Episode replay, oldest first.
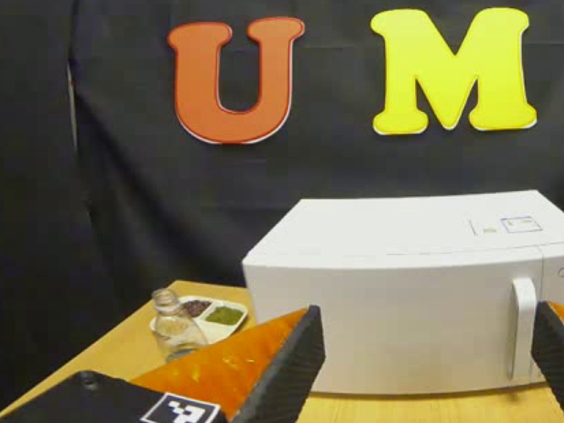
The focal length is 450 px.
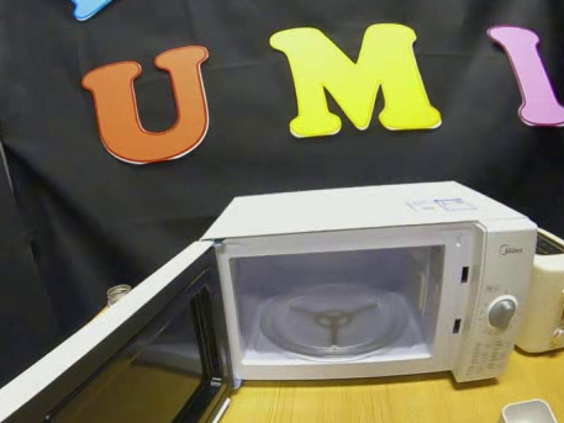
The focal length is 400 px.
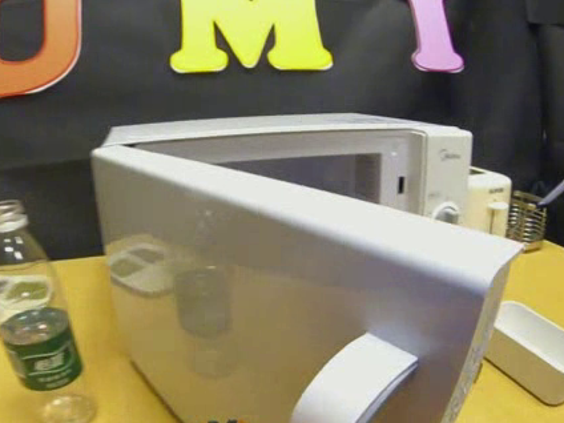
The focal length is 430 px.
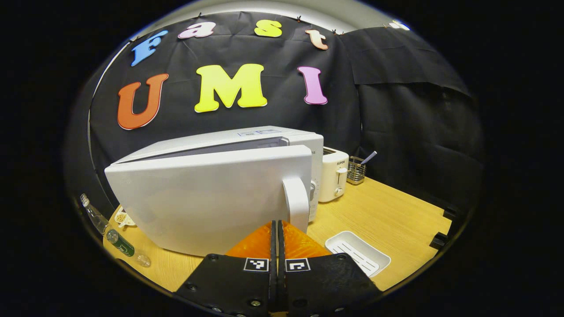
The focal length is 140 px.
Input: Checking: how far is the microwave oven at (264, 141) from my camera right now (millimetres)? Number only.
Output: 212
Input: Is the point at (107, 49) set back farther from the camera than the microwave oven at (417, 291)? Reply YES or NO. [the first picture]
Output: YES
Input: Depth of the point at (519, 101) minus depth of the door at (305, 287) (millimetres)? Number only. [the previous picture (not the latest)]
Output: 830
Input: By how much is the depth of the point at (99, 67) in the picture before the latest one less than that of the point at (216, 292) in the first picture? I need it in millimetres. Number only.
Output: 174
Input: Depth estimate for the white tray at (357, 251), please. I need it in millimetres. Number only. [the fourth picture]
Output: 189
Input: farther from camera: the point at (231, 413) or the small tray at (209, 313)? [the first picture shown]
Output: small tray at (209, 313)
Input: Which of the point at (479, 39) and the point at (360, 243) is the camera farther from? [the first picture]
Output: point at (479, 39)
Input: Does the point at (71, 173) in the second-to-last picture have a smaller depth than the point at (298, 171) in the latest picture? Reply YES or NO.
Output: NO
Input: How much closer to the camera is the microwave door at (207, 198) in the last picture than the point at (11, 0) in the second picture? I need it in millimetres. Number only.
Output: 596
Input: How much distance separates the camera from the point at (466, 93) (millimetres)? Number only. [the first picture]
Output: 759
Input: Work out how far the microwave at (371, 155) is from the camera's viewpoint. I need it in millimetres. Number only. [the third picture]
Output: 456
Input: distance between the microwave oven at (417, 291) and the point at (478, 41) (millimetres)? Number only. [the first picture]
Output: 615
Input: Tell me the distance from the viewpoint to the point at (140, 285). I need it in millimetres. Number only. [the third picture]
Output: 286
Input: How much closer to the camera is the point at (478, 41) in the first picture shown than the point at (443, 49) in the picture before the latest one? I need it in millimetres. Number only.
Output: 202
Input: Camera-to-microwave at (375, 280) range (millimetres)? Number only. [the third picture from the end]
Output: 651
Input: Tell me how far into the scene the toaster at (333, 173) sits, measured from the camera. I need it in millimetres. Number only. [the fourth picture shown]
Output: 347
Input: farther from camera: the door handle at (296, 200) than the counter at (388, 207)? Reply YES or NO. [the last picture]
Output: NO
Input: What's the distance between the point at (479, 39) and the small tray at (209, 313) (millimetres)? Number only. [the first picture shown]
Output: 784
